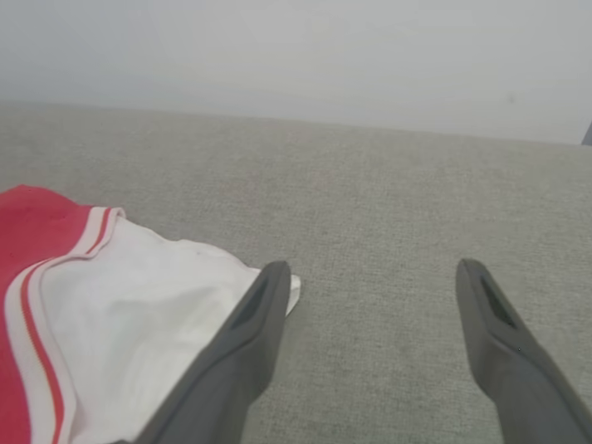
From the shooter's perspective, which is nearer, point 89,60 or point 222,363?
point 222,363

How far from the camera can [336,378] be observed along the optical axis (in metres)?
0.196

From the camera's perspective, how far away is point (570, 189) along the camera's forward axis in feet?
0.885

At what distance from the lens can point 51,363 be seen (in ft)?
0.625

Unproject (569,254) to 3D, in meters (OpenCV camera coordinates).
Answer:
(0.166, 0.021, 0.229)

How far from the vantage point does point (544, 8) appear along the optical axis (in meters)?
0.377

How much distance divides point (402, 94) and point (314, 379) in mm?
383

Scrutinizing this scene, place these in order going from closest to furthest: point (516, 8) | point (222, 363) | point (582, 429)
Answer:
point (582, 429) < point (222, 363) < point (516, 8)

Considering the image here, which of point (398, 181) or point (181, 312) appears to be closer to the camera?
point (181, 312)

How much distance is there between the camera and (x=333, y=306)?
221 mm

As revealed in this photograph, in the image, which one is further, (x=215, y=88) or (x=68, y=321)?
(x=215, y=88)

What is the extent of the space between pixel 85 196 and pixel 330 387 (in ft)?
0.690

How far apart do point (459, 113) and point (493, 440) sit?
40.3 cm

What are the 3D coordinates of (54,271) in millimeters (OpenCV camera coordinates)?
(-109, 23, 210)

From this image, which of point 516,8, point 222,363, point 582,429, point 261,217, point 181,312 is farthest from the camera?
point 516,8

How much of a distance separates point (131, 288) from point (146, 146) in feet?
0.537

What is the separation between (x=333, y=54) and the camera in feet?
1.521

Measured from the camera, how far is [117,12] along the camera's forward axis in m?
0.482

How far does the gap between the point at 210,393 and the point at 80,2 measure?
539mm

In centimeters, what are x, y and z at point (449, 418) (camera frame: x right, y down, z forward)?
(6.7, 8.7, 17.7)

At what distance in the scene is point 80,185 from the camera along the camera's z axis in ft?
1.020

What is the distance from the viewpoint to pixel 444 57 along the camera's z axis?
0.438m

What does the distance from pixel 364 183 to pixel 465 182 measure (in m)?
0.074
